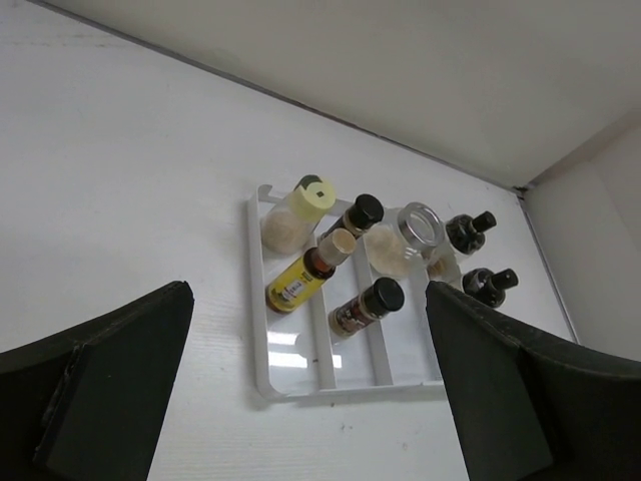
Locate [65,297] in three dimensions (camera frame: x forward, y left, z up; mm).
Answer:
(364, 242, -48)

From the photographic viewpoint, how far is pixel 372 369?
1.626 ft

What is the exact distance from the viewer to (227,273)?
1.514ft

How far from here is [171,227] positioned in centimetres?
45.2

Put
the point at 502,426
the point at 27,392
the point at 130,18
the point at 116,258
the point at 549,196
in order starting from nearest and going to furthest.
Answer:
the point at 27,392 → the point at 502,426 → the point at 116,258 → the point at 130,18 → the point at 549,196

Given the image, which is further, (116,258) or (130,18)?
(130,18)

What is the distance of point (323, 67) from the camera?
2.112ft

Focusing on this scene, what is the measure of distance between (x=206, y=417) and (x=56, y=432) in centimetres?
33.5

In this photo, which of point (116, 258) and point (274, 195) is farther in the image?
point (274, 195)

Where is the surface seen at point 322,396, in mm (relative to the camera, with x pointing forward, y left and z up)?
(446, 1, -171)

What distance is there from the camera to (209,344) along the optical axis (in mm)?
411

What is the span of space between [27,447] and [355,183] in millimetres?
613

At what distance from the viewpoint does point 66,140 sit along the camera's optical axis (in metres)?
0.437

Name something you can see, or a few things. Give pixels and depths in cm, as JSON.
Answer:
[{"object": "tray", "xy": [291, 351], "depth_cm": 45.3}]

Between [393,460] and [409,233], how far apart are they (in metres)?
0.271

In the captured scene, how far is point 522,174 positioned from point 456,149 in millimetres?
221

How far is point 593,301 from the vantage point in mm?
817

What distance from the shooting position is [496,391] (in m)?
0.091
